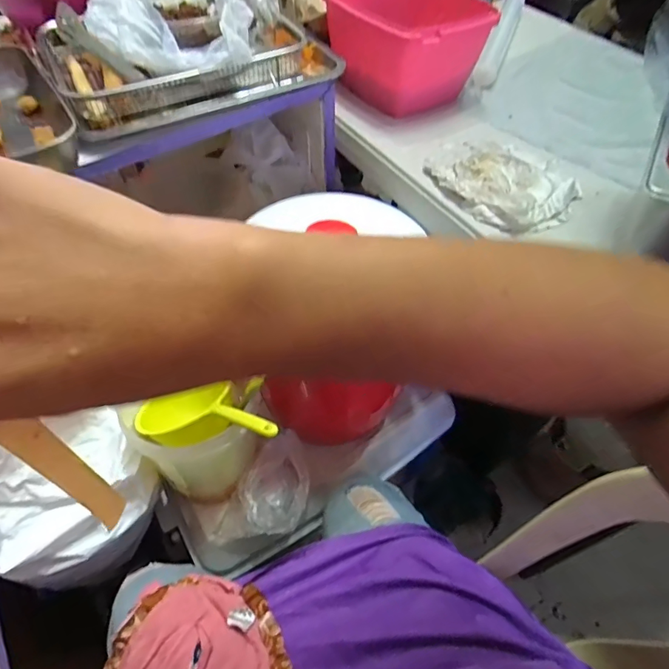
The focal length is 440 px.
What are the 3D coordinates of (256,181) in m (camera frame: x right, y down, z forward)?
(-0.125, -0.244, 0.704)

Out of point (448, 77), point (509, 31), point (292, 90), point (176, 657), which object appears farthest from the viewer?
point (509, 31)

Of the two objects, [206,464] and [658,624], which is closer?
[206,464]

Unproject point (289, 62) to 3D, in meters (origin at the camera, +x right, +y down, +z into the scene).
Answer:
(-0.057, -0.345, 0.559)

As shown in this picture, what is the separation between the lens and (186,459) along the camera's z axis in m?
0.533

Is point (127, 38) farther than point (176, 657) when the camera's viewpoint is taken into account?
Yes

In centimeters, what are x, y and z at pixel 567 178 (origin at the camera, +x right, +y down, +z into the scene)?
(29.2, -19.5, 55.2)

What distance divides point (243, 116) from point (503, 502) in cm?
98.2

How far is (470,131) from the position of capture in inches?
25.43

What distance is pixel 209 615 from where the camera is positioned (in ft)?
1.455

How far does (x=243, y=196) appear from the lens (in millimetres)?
714

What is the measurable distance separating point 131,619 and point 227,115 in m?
0.572

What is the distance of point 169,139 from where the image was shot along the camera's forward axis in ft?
1.791

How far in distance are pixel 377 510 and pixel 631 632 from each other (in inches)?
26.99

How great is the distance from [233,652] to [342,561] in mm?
138

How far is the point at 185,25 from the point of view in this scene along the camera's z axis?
52.3 cm

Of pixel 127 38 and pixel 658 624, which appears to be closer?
pixel 127 38

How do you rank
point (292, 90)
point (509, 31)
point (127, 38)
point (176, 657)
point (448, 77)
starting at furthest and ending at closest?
point (509, 31)
point (448, 77)
point (292, 90)
point (127, 38)
point (176, 657)

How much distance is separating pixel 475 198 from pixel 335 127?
0.835ft

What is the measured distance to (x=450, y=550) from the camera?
510 mm

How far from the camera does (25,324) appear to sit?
0.114 m

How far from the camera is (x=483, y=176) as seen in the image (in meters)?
0.571

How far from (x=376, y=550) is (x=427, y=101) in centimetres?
62.8
